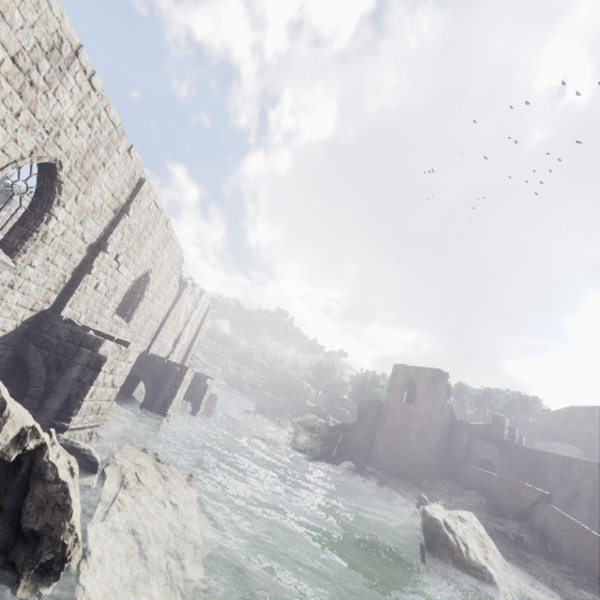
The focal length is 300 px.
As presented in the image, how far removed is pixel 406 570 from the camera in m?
13.3

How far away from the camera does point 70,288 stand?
11.3 metres

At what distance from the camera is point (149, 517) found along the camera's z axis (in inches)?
319

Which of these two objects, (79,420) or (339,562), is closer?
(79,420)

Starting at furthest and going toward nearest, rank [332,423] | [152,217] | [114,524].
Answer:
[332,423] → [152,217] → [114,524]

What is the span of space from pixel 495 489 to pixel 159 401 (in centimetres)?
2661

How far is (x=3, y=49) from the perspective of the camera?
6.67m

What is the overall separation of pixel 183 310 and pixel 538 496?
28.8 meters

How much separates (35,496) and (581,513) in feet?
153

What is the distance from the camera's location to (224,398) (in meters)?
44.2

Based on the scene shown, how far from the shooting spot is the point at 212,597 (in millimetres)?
7680

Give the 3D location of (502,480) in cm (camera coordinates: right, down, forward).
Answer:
(1602, 1424, 2367)

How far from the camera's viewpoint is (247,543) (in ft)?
36.9

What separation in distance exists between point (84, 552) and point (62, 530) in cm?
167

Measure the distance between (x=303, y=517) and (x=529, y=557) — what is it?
13.5 metres

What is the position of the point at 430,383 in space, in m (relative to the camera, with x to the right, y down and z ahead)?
(13.85, 8.88, 31.77)

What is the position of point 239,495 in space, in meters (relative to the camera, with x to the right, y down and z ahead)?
(-3.06, 9.89, 15.18)

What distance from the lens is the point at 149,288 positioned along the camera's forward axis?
17.6 m

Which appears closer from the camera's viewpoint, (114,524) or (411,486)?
(114,524)

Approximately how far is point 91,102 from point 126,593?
41.8 feet

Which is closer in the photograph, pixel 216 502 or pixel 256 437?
pixel 216 502

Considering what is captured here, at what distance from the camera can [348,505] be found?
21.8 meters

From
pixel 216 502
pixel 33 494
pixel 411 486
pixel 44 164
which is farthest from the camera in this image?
pixel 411 486
